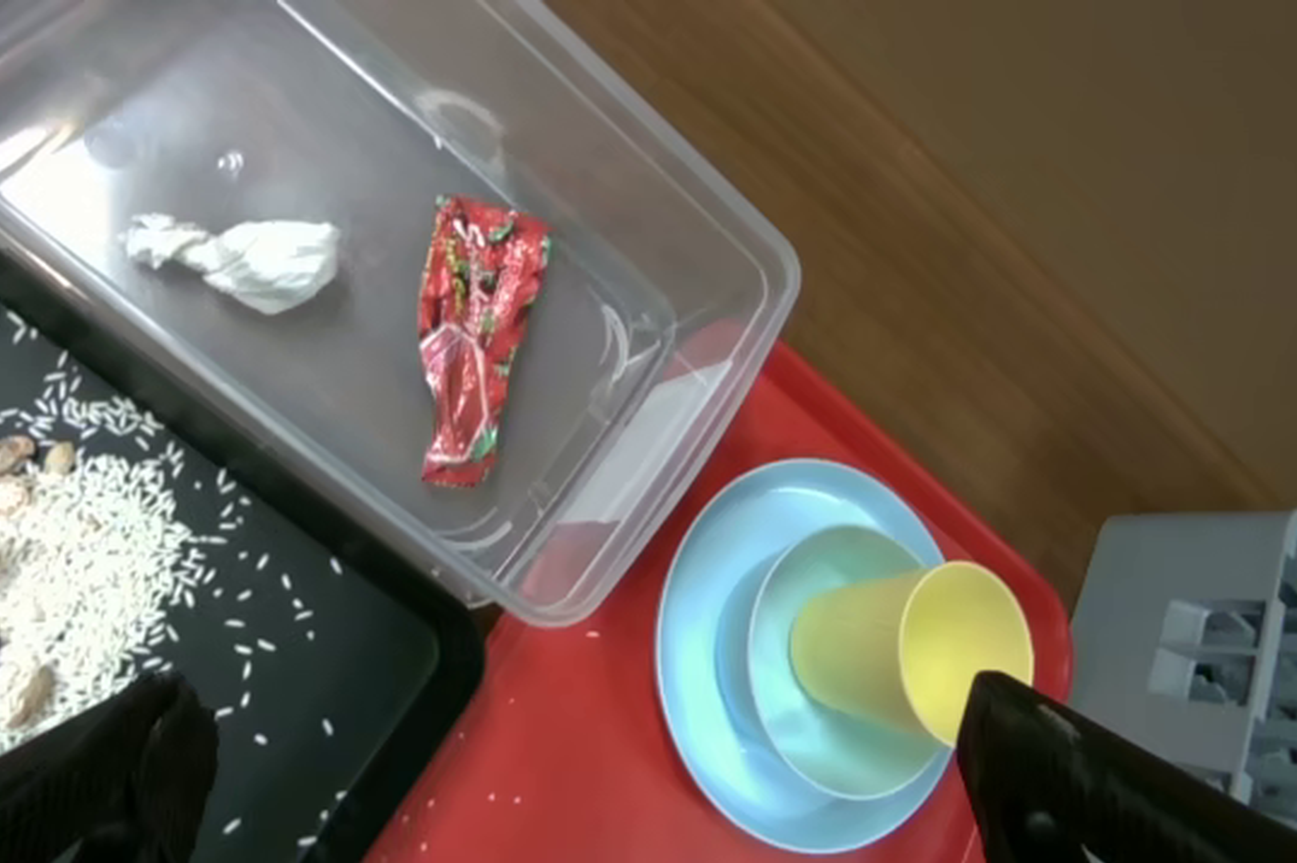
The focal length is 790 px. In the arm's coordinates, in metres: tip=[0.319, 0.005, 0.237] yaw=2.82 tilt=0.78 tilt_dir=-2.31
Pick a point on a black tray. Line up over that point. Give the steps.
Black tray: at (384, 673)
Spot straight below the gripper: (356, 652)
Error right in the picture ≈ 0.011 m
Error up in the picture ≈ -0.009 m
Picture right, in the arm's axes = (cos(yaw), sin(yaw)) = (cos(2.82), sin(2.82)) = (-0.949, 0.316)
Picture up, in the arm's axes = (-sin(yaw), cos(yaw)) = (-0.316, -0.949)
Move = error right × picture right + error up × picture up = 0.011 × (-0.949, 0.316) + (-0.009) × (-0.316, -0.949) = (-0.008, 0.012) m
Goal = tip + move = (0.319, 0.005) + (-0.008, 0.012) = (0.311, 0.017) m
Length of the move = √((-0.008)² + 0.012²) = 0.014 m
Lined up before moving (within 0.02 m)? 0.014 < 0.02, so yes
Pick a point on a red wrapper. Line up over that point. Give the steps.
Red wrapper: at (485, 261)
Spot straight below the gripper: (356, 652)
Error right in the picture ≈ 0.043 m
Error up in the picture ≈ 0.175 m
Picture right, in the arm's axes = (cos(yaw), sin(yaw)) = (cos(2.82), sin(2.82)) = (-0.949, 0.316)
Picture up, in the arm's axes = (-sin(yaw), cos(yaw)) = (-0.316, -0.949)
Move = error right × picture right + error up × picture up = 0.043 × (-0.949, 0.316) + 0.175 × (-0.316, -0.949) = (-0.096, -0.152) m
Goal = tip + move = (0.319, 0.005) + (-0.096, -0.152) = (0.223, -0.147) m
Length of the move = √((-0.096)² + (-0.152)²) = 0.180 m
Lined up before moving (within 0.02 m)? 0.180 ≥ 0.02, so no
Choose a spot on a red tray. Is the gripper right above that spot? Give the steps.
Red tray: at (555, 787)
Spot straight below the gripper: (356, 652)
Error right in the picture ≈ 0.087 m
Error up in the picture ≈ -0.056 m
Picture right, in the arm's axes = (cos(yaw), sin(yaw)) = (cos(2.82), sin(2.82)) = (-0.949, 0.316)
Picture up, in the arm's axes = (-sin(yaw), cos(yaw)) = (-0.316, -0.949)
Move = error right × picture right + error up × picture up = 0.087 × (-0.949, 0.316) + (-0.056) × (-0.316, -0.949) = (-0.065, 0.081) m
Goal = tip + move = (0.319, 0.005) + (-0.065, 0.081) = (0.254, 0.086) m
Length of the move = √((-0.065)² + 0.081²) = 0.104 m
Lined up (within 0.02 m)? 0.104 ≥ 0.02, so no
